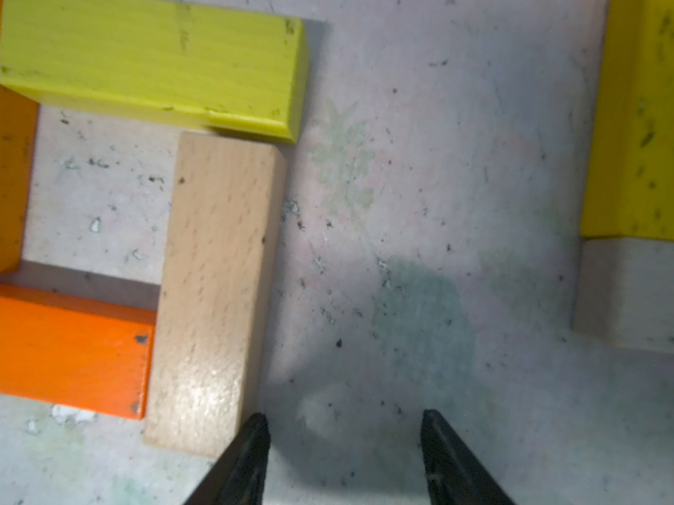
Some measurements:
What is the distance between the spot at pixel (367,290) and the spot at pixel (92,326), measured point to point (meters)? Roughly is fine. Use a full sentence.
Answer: A straight line from the spot at pixel (367,290) to the spot at pixel (92,326) would be 0.09 m long.
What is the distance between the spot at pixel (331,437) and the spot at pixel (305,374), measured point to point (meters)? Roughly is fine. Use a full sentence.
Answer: A straight line from the spot at pixel (331,437) to the spot at pixel (305,374) would be 0.02 m long.
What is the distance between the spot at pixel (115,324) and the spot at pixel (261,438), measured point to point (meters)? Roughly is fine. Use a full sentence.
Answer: A straight line from the spot at pixel (115,324) to the spot at pixel (261,438) would be 0.06 m long.
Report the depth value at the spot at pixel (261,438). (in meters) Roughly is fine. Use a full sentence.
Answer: Measured from the camera, the spot at pixel (261,438) is 0.09 m away.
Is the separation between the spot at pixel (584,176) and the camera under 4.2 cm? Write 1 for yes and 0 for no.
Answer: 0
